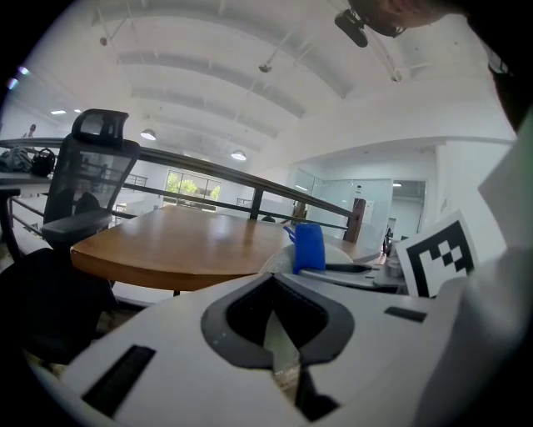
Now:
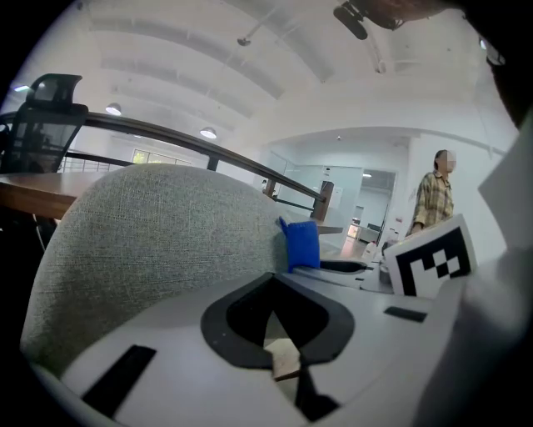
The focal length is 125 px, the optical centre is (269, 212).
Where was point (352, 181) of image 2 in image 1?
[383, 193]
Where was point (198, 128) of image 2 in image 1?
[228, 151]
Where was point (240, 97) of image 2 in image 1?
[265, 120]
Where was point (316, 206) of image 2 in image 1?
[349, 225]
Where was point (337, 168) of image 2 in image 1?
[367, 181]
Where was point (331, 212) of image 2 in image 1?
[364, 227]
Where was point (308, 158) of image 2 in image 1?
[335, 172]
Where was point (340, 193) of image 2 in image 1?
[371, 206]
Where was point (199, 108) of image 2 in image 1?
[228, 132]
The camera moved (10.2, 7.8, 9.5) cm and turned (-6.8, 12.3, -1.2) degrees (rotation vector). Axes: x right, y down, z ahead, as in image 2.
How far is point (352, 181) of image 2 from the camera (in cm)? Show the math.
Match in image 1: (383, 193)
Lens distortion: too large to triangulate
Depth ~ 313.8 cm
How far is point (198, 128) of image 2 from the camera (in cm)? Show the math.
Match in image 1: (228, 151)
Lens distortion: too large to triangulate
Depth ~ 433.8 cm
